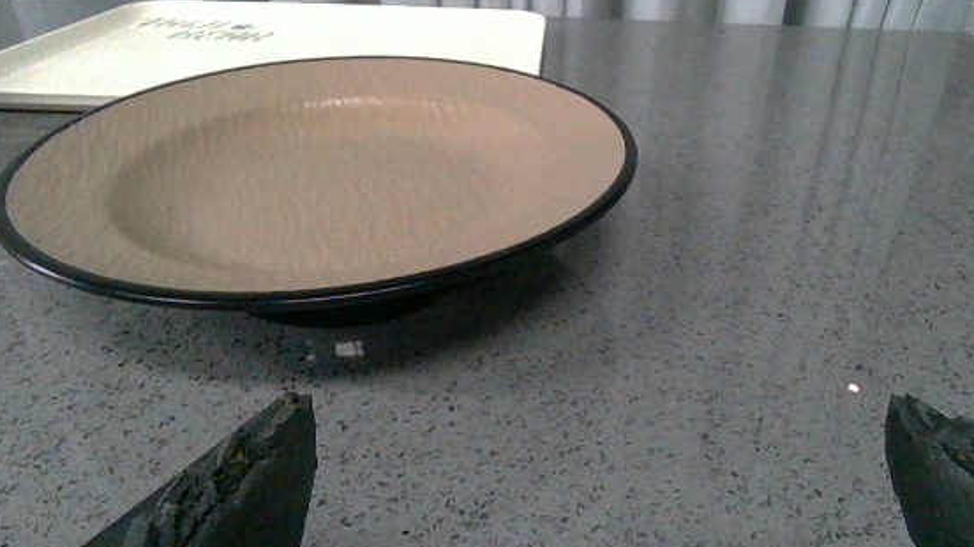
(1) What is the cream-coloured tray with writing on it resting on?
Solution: It is resting on a grey speckled surface.
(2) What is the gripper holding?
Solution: Nothing.
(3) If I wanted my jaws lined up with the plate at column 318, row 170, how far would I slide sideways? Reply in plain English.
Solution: 10.1 cm to the left, approximately.
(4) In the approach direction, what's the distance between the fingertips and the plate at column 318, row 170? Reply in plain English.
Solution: The plate at column 318, row 170: 20.9 cm.
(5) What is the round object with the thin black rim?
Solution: It is a shallow beige plate or dish.
